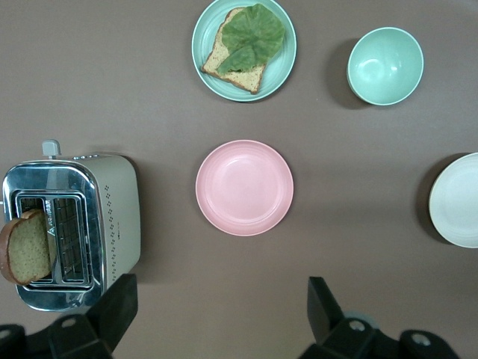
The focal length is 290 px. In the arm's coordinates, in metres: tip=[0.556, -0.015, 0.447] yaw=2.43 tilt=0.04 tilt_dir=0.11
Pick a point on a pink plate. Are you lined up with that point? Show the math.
Pink plate: pixel (244, 183)
Spot straight below the gripper: (242, 187)
Gap right in the image ≈ 0.004 m
Gap up in the image ≈ 0.009 m
Image right, in the arm's axes = (cos(yaw), sin(yaw)) = (cos(2.43), sin(2.43)) = (-0.757, 0.653)
Image up, in the arm's axes = (-sin(yaw), cos(yaw)) = (-0.653, -0.757)
Move = gap right · image right + gap up · image up = 0.004 · (-0.757, 0.653) + 0.009 · (-0.653, -0.757) = (-0.009, -0.004) m
Goal = tip + move = (0.556, -0.015) + (-0.009, -0.004) = (0.547, -0.019) m
Length of the move = √((-0.009)² + (-0.004)²) = 0.010 m
Lined up (within 0.02 m)? 0.010 < 0.02, so yes
